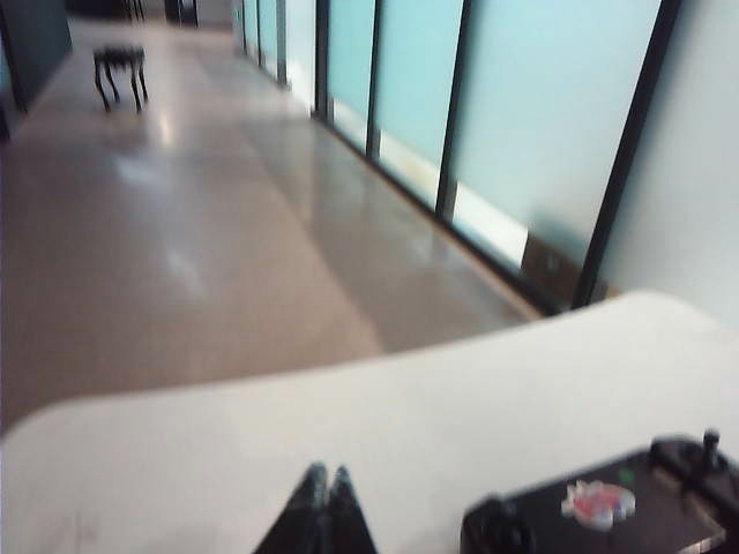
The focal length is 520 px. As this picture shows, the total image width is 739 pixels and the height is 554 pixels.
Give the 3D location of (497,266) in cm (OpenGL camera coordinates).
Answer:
(51.9, 5.5, -231.0)

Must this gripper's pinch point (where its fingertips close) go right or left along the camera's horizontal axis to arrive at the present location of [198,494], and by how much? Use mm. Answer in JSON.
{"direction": "left", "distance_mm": 114}

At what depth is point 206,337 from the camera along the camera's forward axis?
1749mm

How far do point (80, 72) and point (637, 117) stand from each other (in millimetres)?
5433

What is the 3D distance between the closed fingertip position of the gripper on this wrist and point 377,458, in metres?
0.32

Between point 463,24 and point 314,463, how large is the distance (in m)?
2.34

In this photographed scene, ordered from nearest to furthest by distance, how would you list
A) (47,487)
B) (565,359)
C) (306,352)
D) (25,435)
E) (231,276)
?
(47,487) → (25,435) → (565,359) → (306,352) → (231,276)

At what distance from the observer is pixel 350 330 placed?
184.8 cm

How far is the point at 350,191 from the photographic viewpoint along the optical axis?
3119 mm

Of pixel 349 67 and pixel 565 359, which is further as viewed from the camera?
pixel 349 67

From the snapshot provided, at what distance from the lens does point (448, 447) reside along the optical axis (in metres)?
0.42

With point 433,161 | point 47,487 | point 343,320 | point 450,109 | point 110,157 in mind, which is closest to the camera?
point 47,487

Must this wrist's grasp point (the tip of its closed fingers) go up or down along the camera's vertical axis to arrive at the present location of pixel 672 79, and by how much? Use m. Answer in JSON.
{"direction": "up", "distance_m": 0.585}

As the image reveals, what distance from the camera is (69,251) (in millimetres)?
2194

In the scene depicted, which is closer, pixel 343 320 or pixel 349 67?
pixel 343 320

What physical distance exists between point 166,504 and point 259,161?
3318 millimetres

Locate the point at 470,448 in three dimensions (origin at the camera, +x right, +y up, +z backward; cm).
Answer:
(7.2, -13.5, -41.7)

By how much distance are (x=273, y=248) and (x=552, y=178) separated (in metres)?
1.22

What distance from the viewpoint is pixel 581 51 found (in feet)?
5.71

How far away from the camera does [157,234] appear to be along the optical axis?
94.23 inches

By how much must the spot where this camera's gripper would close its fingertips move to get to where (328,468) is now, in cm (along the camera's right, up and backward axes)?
(-2.8, -10.1, -29.1)

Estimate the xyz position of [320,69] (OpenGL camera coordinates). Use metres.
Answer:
(-0.472, 1.673, -4.212)

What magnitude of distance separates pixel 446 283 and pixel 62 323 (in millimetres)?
1418

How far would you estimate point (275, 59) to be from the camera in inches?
218.06

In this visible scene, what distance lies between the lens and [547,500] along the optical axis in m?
0.35

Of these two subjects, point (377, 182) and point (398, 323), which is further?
point (377, 182)

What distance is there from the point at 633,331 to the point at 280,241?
2.00 meters
